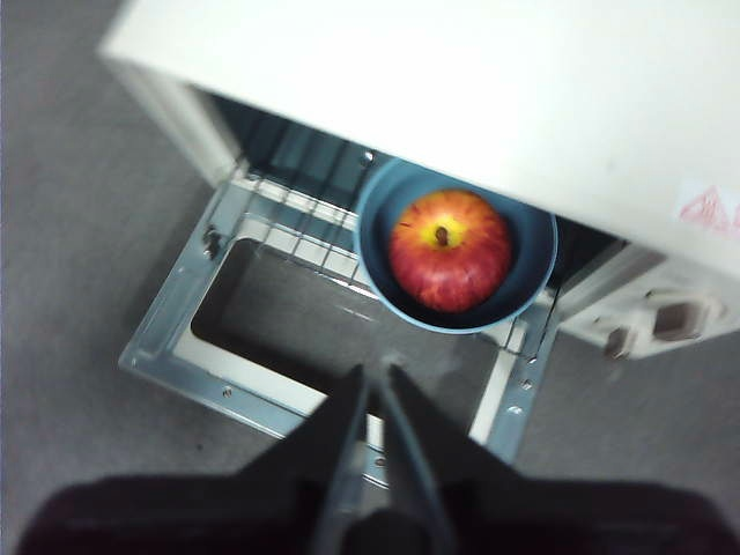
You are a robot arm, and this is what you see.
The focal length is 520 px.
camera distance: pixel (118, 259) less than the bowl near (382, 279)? no
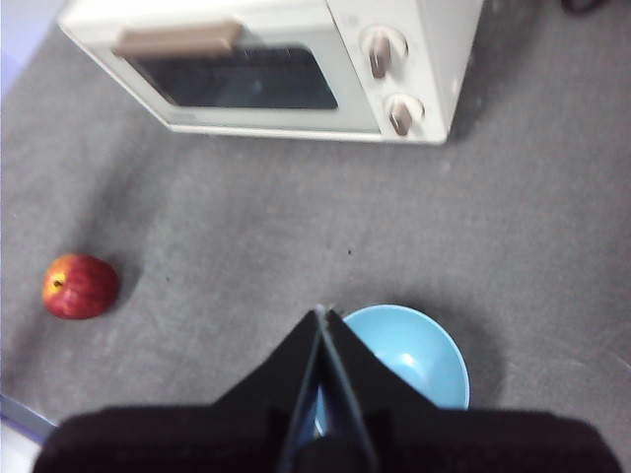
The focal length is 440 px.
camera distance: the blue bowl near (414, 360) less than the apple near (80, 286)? yes
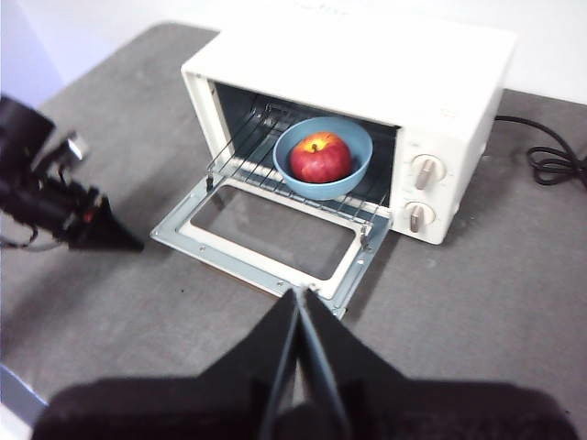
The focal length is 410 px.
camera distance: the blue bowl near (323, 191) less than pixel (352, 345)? no
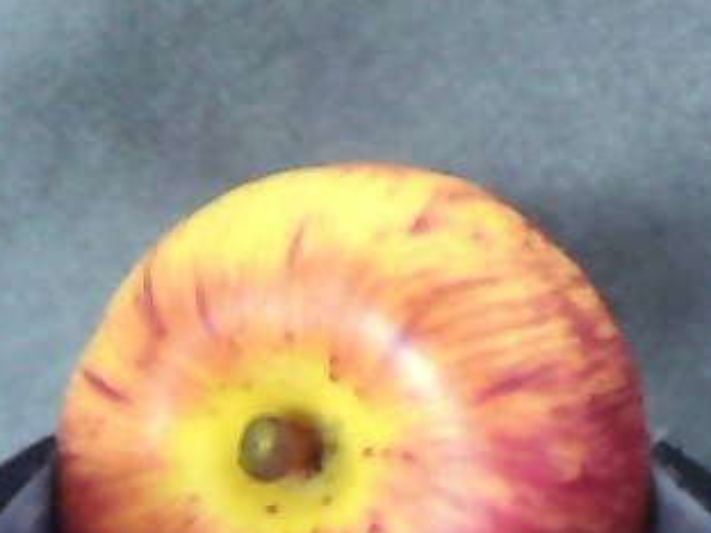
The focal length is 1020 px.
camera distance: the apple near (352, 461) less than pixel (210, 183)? yes
